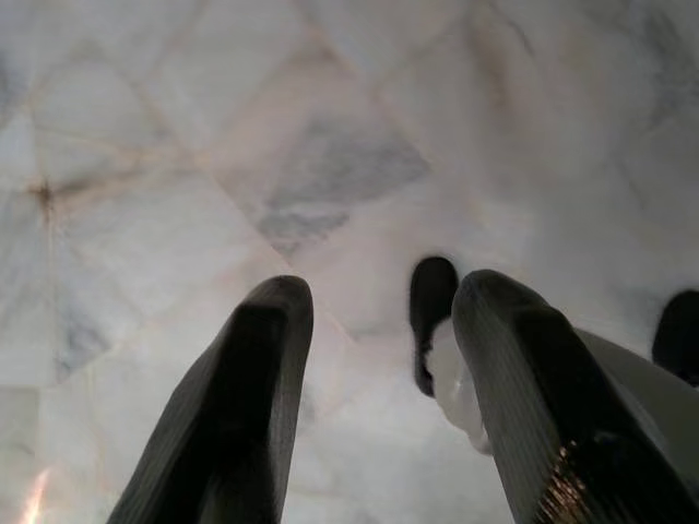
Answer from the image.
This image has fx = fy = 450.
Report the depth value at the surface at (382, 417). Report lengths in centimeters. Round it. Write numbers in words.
sixty-six centimetres

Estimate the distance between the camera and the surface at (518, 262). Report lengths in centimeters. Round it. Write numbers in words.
sixty-two centimetres

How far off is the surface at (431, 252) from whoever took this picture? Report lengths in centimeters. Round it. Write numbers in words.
sixty-four centimetres

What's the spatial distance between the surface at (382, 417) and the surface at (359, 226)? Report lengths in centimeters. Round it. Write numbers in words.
twenty-nine centimetres

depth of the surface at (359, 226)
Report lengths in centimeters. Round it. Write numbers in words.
sixty-five centimetres

